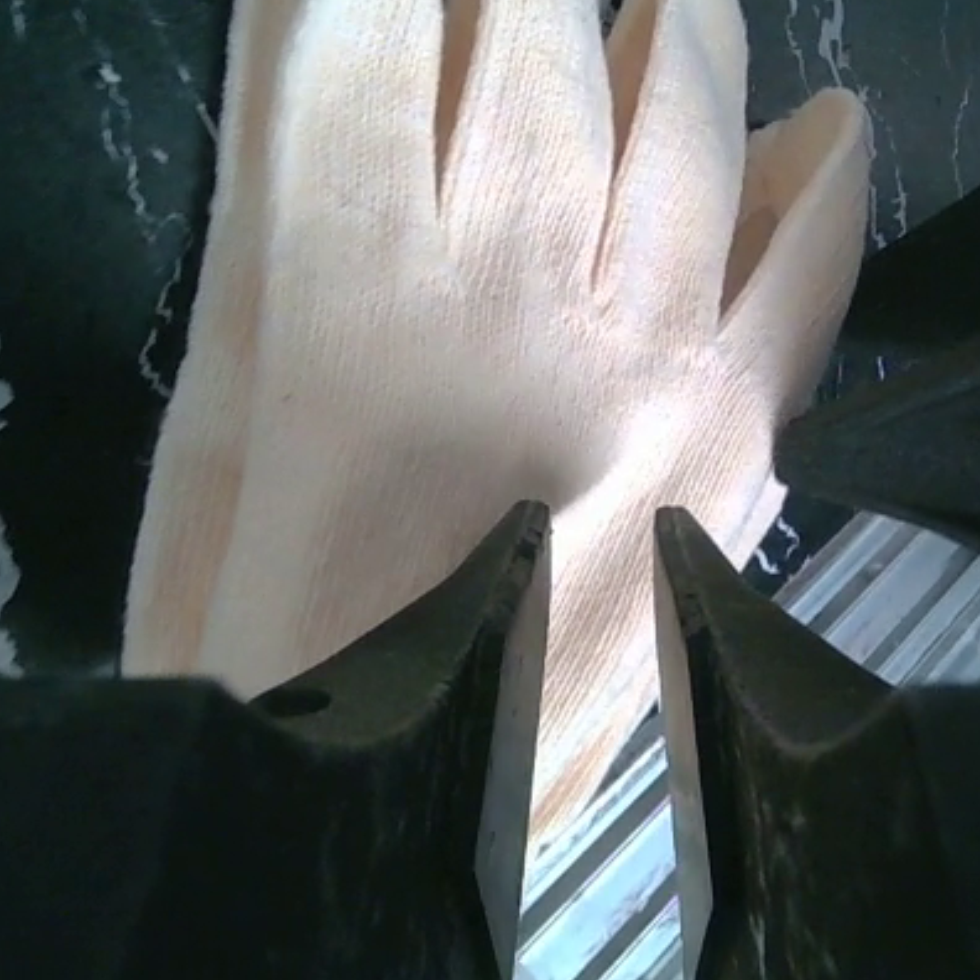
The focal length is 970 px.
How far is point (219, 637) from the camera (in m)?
0.14
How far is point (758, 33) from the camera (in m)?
0.20
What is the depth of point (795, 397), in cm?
18.7
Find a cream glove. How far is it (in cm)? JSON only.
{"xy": [538, 285], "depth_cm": 15.8}
